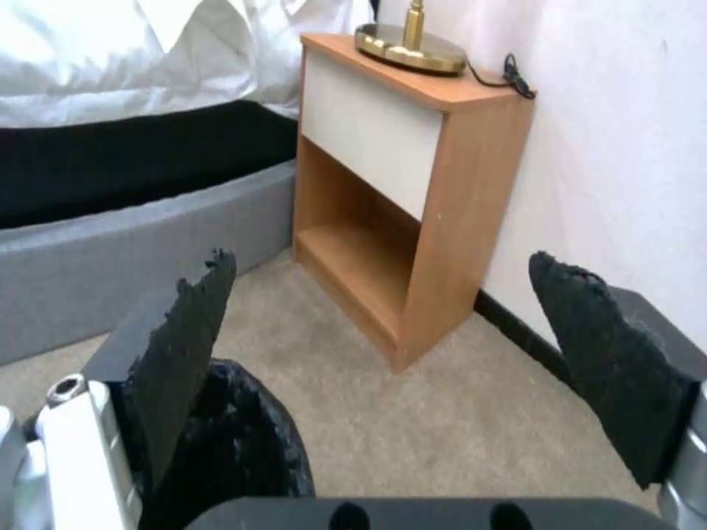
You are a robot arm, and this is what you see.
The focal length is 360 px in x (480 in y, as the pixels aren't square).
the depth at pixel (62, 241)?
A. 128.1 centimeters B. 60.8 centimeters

B. 60.8 centimeters

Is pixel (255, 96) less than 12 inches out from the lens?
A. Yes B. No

B. No

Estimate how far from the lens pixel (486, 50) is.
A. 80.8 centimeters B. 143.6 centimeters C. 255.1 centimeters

A. 80.8 centimeters

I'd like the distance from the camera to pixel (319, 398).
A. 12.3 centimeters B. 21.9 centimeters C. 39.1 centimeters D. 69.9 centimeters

D. 69.9 centimeters

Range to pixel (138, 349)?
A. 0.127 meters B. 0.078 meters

B. 0.078 meters

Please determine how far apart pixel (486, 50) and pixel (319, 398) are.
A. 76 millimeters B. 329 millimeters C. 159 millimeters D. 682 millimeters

D. 682 millimeters

